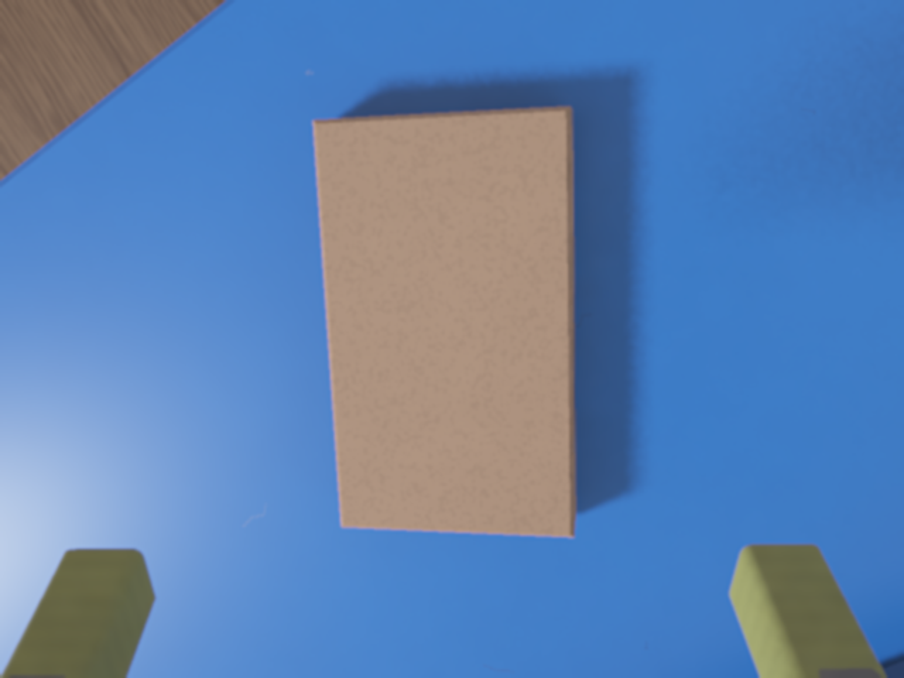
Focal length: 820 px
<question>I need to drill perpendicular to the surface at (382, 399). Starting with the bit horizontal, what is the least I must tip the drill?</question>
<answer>90 deg</answer>
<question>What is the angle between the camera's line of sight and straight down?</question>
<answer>16 deg</answer>
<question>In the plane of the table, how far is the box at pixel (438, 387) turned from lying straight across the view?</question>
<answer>88 deg</answer>
